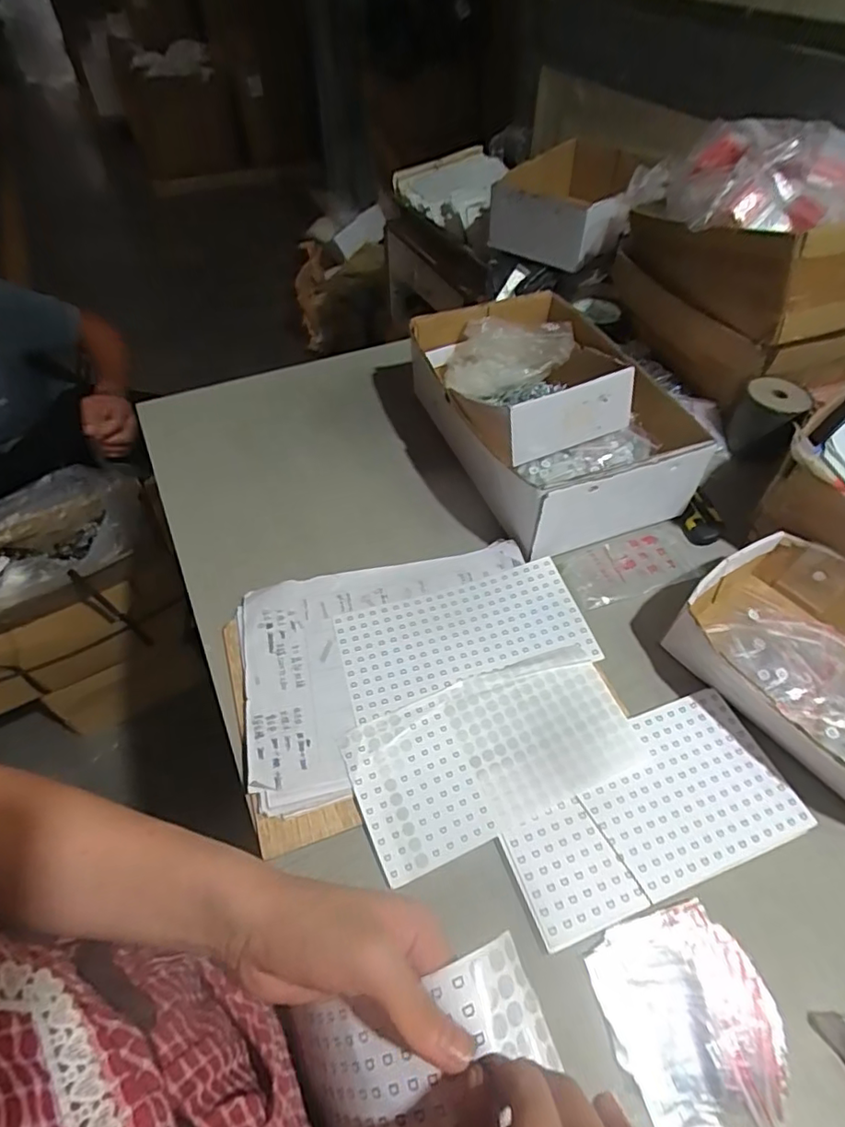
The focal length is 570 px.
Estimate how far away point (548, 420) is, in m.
0.608
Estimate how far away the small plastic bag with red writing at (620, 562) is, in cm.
60.5
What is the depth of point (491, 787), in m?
0.466
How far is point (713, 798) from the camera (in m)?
0.456
